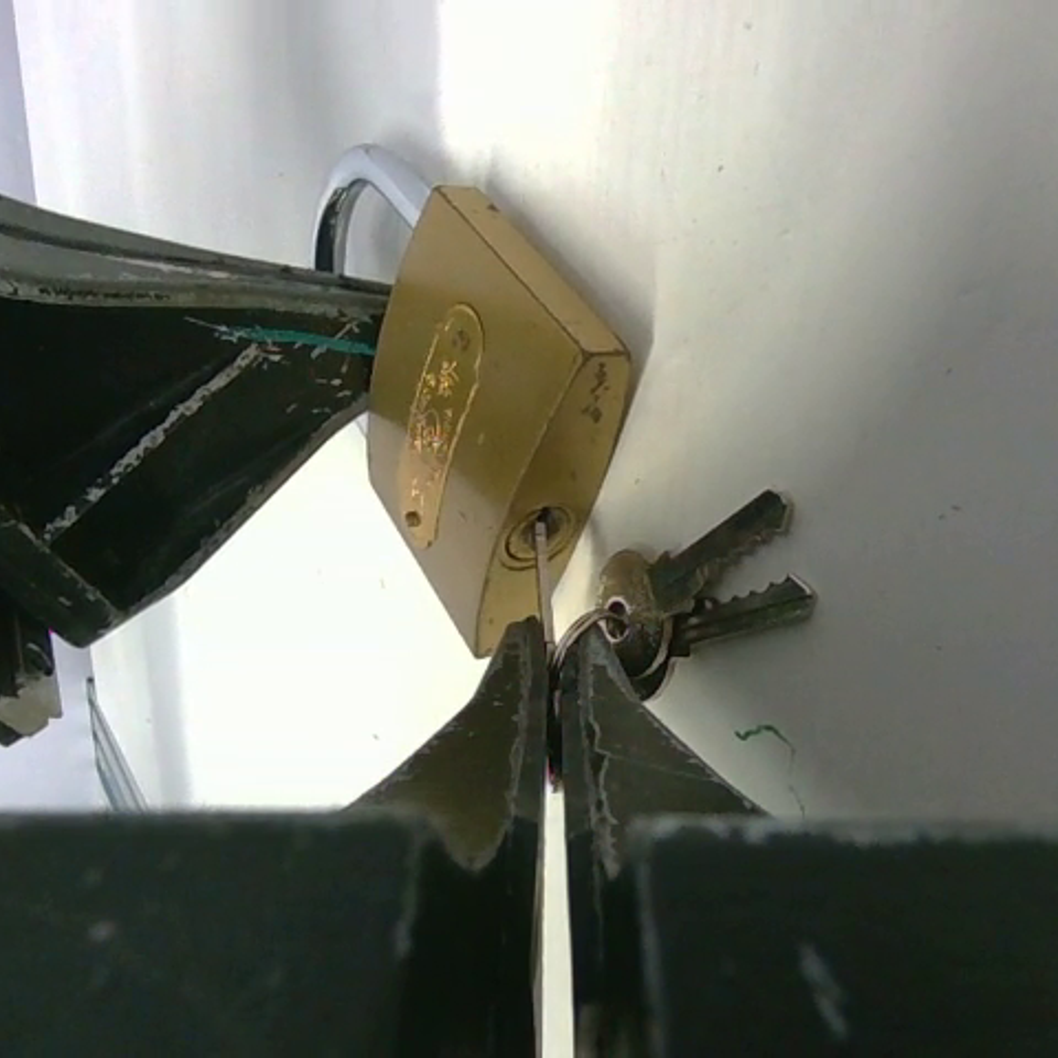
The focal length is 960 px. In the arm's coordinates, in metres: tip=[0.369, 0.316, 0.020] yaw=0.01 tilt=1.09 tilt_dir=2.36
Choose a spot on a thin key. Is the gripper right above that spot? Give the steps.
Thin key: at (770, 607)
Where the gripper would land: (623, 624)
Gap right in the image ≈ 0.033 m
Gap up in the image ≈ 0.011 m
Image right, in the arm's axes = (cos(yaw), sin(yaw)) = (cos(0.01), sin(0.01)) = (1.000, 0.010)
Image up, in the arm's axes = (-sin(yaw), cos(yaw)) = (-0.010, 1.000)
Move = gap right × image right + gap up × image up = 0.033 × (1.000, 0.010) + 0.011 × (-0.010, 1.000) = (0.033, 0.011) m
Goal = tip + move = (0.369, 0.316) + (0.033, 0.011) = (0.402, 0.327) m
Length of the move = √(0.033² + 0.011²) = 0.035 m
Lined up (within 0.02 m)? 0.035 ≥ 0.02, so no
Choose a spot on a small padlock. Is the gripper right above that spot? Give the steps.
Small padlock: at (505, 362)
Where the gripper would land: (623, 624)
Gap right in the image ≈ -0.009 m
Gap up in the image ≈ 0.042 m
Image right, in the arm's axes = (cos(yaw), sin(yaw)) = (cos(0.01), sin(0.01)) = (1.000, 0.010)
Image up, in the arm's axes = (-sin(yaw), cos(yaw)) = (-0.010, 1.000)
Move = gap right × image right + gap up × image up = -0.009 × (1.000, 0.010) + 0.042 × (-0.010, 1.000) = (-0.009, 0.042) m
Goal = tip + move = (0.369, 0.316) + (-0.009, 0.042) = (0.360, 0.358) m
Length of the move = √((-0.009)² + 0.042²) = 0.043 m
Lined up (within 0.02 m)? 0.043 ≥ 0.02, so no
